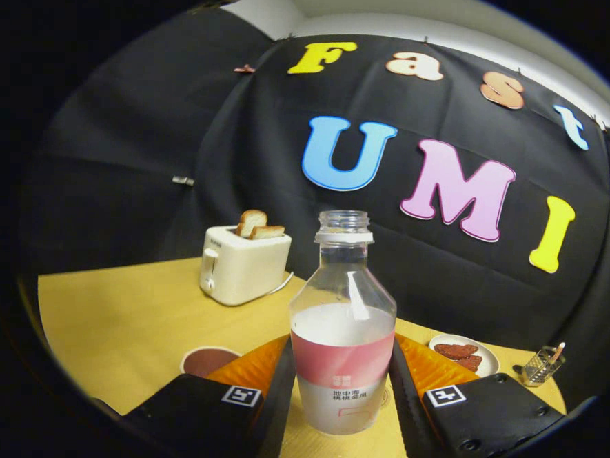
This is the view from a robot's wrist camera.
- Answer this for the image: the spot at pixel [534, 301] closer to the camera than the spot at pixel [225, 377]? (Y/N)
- N
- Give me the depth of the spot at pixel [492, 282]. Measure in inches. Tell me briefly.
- Maybe 20.0 inches.
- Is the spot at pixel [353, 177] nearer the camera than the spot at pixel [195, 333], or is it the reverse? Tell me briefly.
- The spot at pixel [195, 333] is nearer.
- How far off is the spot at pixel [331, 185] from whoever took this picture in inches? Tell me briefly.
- Depth: 30.4 inches.
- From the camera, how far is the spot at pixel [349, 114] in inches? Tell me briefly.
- About 29.5 inches from the camera.
